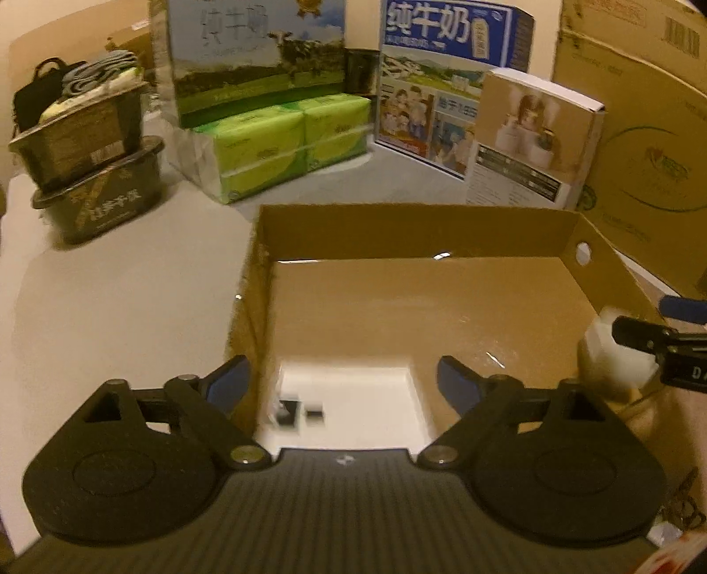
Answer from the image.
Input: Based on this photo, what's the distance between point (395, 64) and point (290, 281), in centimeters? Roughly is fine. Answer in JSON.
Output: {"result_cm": 39}
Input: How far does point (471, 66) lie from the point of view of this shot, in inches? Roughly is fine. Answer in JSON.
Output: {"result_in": 14}
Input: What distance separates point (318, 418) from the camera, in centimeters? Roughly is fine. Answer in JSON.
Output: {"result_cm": 19}
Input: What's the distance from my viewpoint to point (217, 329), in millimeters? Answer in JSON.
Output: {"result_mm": 245}
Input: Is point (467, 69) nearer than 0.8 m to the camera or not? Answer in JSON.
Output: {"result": true}
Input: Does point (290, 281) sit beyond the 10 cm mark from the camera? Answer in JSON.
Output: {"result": true}
